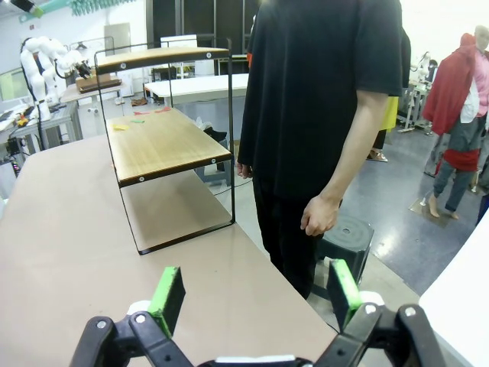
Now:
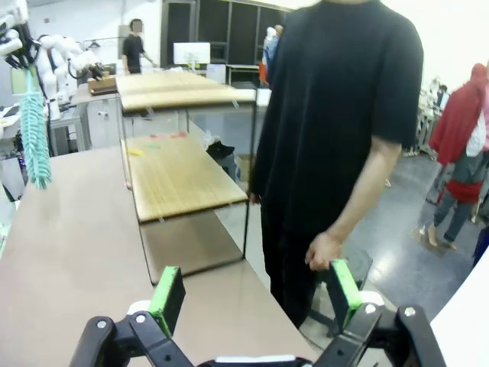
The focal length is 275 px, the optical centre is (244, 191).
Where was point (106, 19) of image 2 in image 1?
[91, 21]
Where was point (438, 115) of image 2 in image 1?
[430, 89]
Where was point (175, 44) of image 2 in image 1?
[162, 39]
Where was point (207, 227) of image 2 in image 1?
[196, 198]
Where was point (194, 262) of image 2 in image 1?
[183, 230]
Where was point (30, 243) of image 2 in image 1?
[19, 229]
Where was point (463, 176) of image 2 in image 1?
[459, 144]
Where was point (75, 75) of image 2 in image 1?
[62, 75]
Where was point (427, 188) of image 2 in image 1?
[424, 161]
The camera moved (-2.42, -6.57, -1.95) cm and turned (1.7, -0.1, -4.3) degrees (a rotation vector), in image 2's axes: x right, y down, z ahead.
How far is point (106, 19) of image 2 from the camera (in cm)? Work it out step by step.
In image 1: (91, 21)
Lens distortion: too large to triangulate
Depth by eye ~ 495.4 cm
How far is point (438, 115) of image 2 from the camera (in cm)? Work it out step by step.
In image 1: (430, 89)
Lens distortion: too large to triangulate
Depth by eye ~ 332.1 cm
